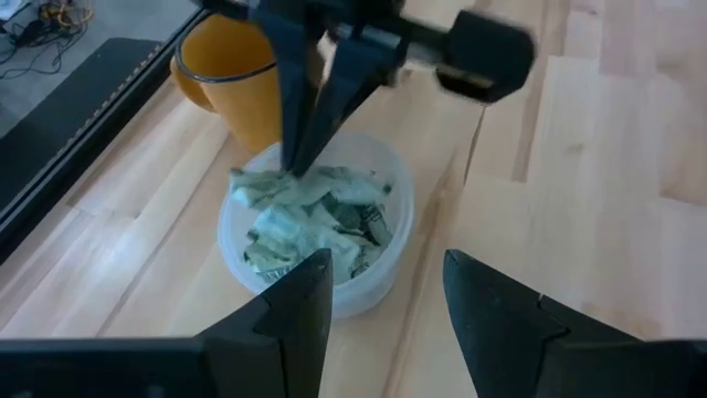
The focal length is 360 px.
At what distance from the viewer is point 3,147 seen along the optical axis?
1787 millimetres

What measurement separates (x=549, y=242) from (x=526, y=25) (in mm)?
244

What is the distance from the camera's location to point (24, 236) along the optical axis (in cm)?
32.4

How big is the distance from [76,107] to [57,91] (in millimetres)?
253

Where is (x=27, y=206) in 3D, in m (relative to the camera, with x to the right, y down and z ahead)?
(-0.301, 0.004, 0.323)

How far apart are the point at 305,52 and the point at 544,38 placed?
0.293m

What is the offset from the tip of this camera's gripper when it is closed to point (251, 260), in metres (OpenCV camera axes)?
(-0.062, 0.010, 0.067)

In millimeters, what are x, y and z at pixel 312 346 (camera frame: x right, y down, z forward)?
(-10, 32, 78)

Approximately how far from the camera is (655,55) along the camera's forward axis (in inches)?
12.49

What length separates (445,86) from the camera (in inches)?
8.35

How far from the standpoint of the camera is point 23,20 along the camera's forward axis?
2292 mm

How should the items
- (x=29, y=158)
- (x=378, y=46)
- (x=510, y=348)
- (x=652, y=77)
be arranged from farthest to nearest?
(x=29, y=158) > (x=652, y=77) > (x=378, y=46) > (x=510, y=348)

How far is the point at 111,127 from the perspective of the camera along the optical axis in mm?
375

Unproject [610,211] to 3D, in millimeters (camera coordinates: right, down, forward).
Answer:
(179, 7, 250)

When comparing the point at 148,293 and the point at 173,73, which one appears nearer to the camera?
the point at 148,293

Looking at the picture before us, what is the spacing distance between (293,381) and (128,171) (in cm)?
35.9

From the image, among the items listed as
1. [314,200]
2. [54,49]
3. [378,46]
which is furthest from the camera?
[54,49]

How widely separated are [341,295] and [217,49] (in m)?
0.248

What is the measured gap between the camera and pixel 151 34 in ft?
6.991

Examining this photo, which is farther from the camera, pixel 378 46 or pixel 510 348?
pixel 378 46

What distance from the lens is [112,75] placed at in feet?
6.453

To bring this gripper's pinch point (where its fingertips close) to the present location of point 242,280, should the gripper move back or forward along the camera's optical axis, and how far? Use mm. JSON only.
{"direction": "forward", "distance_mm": 65}

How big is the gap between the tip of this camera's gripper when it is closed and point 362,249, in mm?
67

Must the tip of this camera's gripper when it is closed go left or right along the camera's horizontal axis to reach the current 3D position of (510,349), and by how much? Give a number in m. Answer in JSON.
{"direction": "right", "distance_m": 0.020}

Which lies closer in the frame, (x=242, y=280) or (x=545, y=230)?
(x=242, y=280)

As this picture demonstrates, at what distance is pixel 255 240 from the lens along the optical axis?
0.590 ft

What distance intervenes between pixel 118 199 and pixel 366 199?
271 mm
